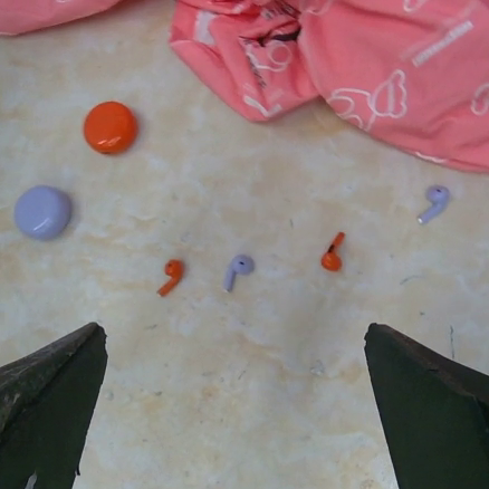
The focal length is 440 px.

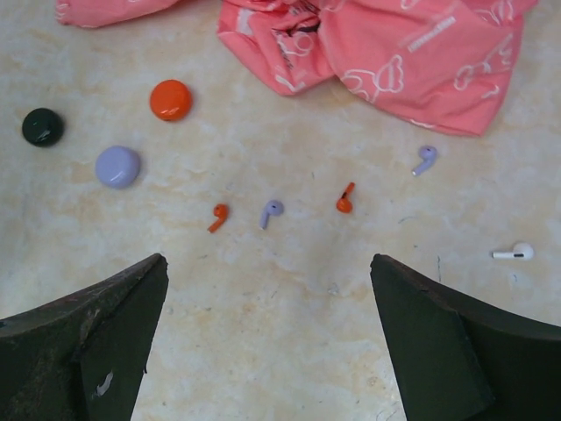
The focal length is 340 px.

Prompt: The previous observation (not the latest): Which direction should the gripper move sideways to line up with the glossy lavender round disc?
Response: Left.

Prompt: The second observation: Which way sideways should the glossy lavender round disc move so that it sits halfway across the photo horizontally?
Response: Right.

